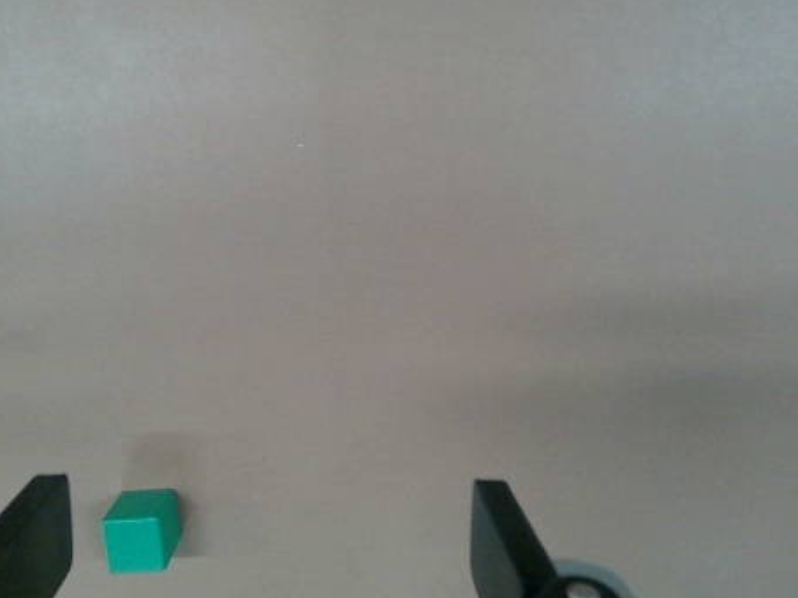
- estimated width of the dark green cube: 6.9 cm
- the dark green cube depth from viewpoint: 55.6 cm
